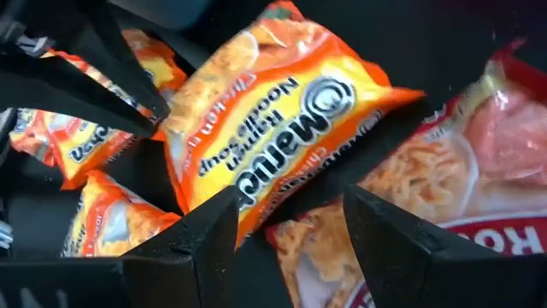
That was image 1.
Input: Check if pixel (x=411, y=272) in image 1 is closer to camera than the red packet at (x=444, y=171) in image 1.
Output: Yes.
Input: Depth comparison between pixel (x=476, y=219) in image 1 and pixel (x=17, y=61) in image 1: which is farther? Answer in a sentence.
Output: Out of pixel (x=476, y=219) in image 1 and pixel (x=17, y=61) in image 1, the one further from the camera is pixel (x=17, y=61) in image 1.
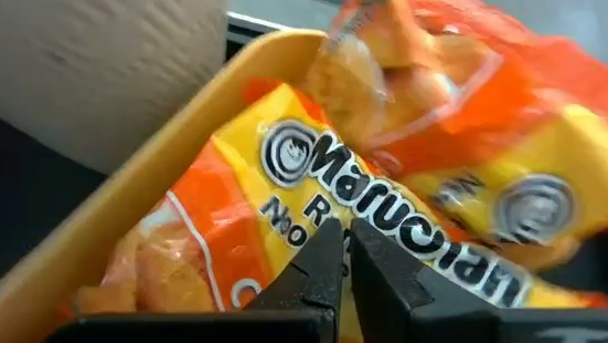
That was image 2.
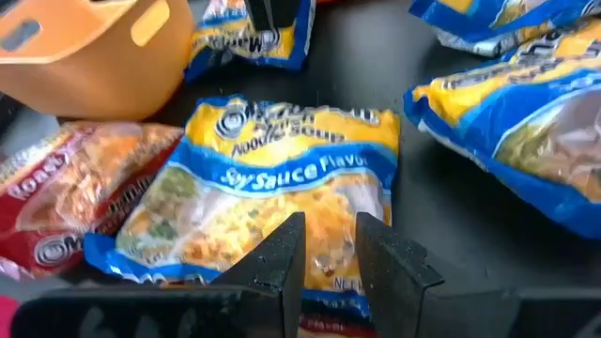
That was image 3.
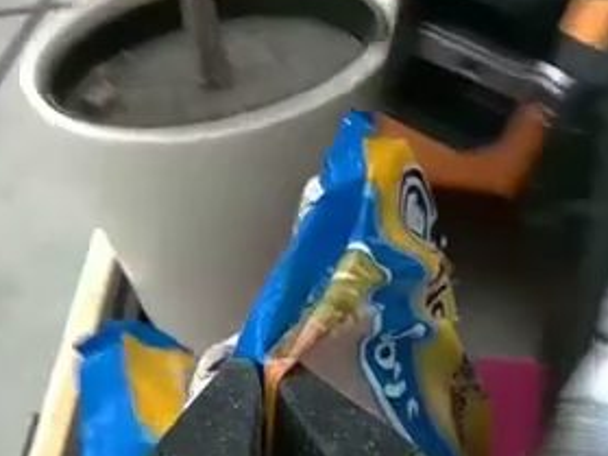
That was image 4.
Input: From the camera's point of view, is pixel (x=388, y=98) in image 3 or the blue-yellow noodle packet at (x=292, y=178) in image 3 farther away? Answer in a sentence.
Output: Between the blue-yellow noodle packet at (x=292, y=178) in image 3 and pixel (x=388, y=98) in image 3, the more distant from the lens is pixel (x=388, y=98) in image 3.
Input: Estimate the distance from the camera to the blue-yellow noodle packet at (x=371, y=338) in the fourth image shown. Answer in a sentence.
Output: Measured from the camera, the blue-yellow noodle packet at (x=371, y=338) in the fourth image shown is 124 millimeters away.
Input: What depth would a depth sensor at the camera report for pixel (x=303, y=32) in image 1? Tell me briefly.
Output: Pixel (x=303, y=32) in image 1 is at a depth of 147 millimeters.
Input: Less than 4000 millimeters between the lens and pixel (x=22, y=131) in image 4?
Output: Yes.
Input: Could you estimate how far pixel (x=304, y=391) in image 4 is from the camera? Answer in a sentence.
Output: The distance from the camera to pixel (x=304, y=391) in image 4 is 91 millimeters.
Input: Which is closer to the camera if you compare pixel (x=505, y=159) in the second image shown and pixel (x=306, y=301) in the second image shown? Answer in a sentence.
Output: Of pixel (x=505, y=159) in the second image shown and pixel (x=306, y=301) in the second image shown, the lower depth value goes to pixel (x=306, y=301) in the second image shown.
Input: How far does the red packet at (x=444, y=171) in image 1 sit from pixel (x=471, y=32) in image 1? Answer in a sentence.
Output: The distance of pixel (x=471, y=32) in image 1 from the red packet at (x=444, y=171) in image 1 is about 78 millimeters.
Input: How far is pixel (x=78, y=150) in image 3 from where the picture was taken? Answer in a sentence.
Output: Pixel (x=78, y=150) in image 3 has a depth from the camera of 198 millimeters.
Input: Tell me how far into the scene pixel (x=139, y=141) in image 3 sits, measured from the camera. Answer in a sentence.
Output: The distance from the camera to pixel (x=139, y=141) in image 3 comes out to 212 millimeters.
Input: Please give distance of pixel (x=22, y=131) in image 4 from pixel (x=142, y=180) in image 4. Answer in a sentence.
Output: The Euclidean distance from pixel (x=22, y=131) in image 4 to pixel (x=142, y=180) in image 4 measures 2059 millimeters.
